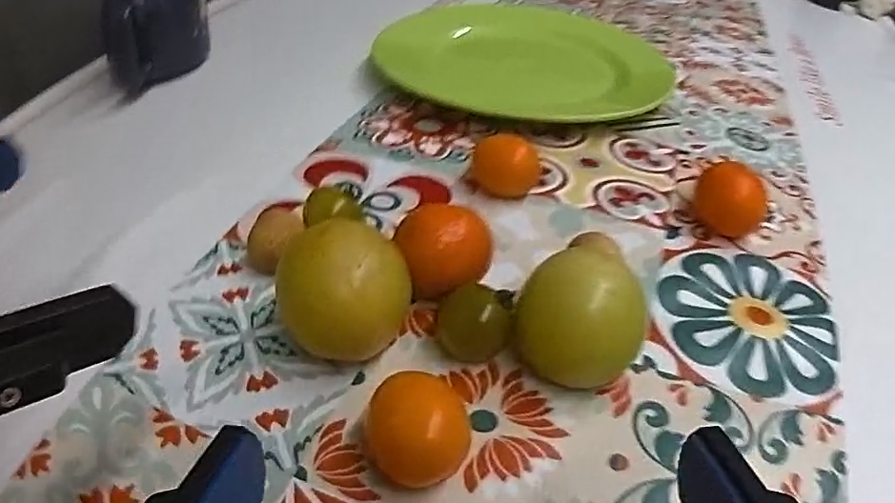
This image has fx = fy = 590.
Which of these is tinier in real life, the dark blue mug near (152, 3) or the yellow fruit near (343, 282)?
the yellow fruit
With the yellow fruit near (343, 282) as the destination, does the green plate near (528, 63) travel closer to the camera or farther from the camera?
closer
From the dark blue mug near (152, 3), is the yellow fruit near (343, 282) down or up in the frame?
down
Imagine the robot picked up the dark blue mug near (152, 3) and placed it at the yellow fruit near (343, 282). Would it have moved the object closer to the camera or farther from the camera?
closer
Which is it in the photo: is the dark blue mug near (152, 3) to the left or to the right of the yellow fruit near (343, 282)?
left
